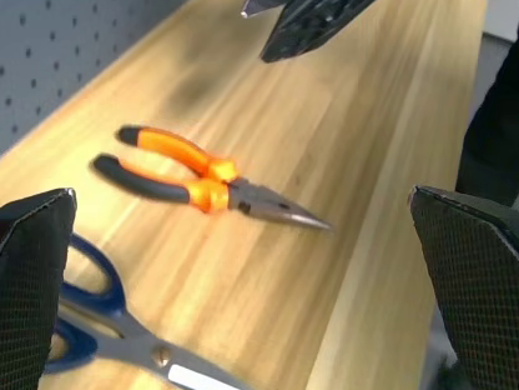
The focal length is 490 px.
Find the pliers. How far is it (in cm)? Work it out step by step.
Location: (218, 189)
Opposite edges: (207, 212), (225, 158)
Apparent size = sqrt((225 - 207)^2 + (212 - 158)^2) = 57 px
Real size: about 3.9 cm
Distance = focal length * real size / apparent size = 490 * 3.9 / 57 = 33.5 cm
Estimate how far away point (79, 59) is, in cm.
36.7
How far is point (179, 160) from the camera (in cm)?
34.3
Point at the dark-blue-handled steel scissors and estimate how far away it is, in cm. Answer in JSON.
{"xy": [139, 346], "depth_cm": 24.8}
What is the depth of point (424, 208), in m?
0.100
